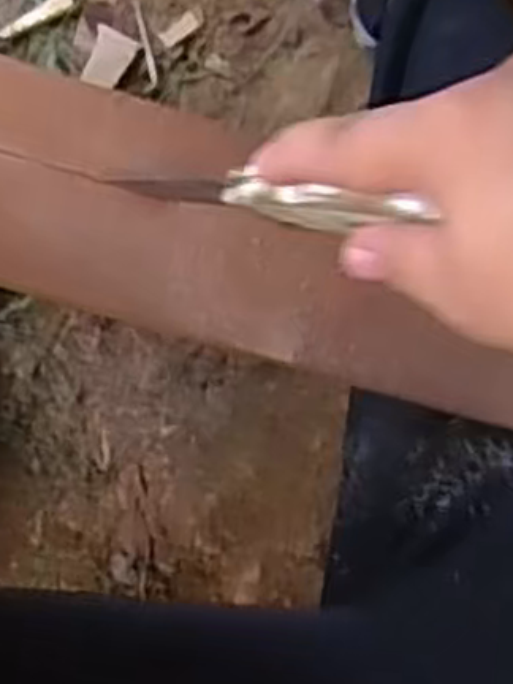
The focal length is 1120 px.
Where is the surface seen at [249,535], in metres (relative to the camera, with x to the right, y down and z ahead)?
(-0.006, 0.171, 0.977)

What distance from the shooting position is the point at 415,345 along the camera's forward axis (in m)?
0.508

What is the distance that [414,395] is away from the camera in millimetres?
514

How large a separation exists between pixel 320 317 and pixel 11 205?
142mm

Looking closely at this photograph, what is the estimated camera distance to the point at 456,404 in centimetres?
51.6

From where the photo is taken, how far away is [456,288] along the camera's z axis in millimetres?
307

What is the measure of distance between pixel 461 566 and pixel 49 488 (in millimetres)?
589

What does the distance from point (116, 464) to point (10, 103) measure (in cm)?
54.4

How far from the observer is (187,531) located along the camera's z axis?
988 mm

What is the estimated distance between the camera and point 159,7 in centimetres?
105.0

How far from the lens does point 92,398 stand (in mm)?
1015

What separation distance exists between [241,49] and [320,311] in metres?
0.578

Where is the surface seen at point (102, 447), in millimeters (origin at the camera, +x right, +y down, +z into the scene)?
(-139, 95, 1010)

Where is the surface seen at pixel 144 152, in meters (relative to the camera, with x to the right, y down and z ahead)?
(-0.049, -0.081, 0.508)

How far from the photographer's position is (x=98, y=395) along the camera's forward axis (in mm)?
1015

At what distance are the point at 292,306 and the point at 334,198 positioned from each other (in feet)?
0.473

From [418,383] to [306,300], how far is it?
6.4cm

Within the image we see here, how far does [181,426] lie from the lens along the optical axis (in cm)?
100.3

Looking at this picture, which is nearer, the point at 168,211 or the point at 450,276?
the point at 450,276
